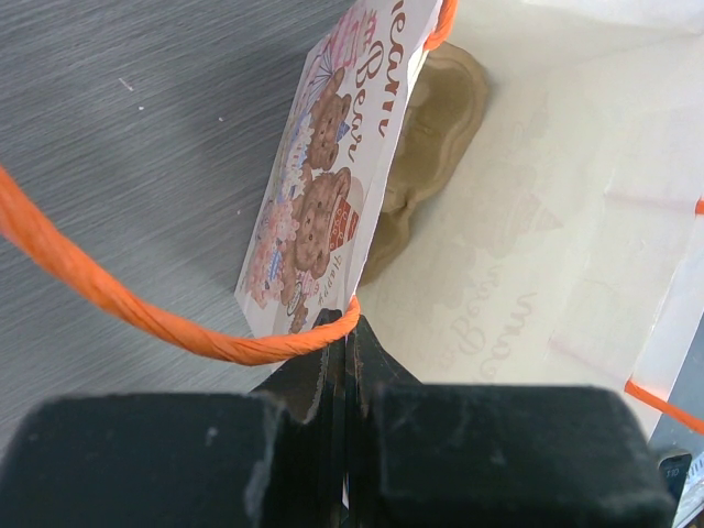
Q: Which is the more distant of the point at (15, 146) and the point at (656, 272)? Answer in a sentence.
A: That would be the point at (15, 146).
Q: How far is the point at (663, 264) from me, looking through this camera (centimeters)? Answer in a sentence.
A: That's 16.4 cm.
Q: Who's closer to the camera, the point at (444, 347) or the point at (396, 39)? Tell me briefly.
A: The point at (396, 39).
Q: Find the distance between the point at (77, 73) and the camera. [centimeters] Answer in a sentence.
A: Its depth is about 29.3 cm.
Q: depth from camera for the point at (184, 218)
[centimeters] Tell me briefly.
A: Around 33.9 cm.
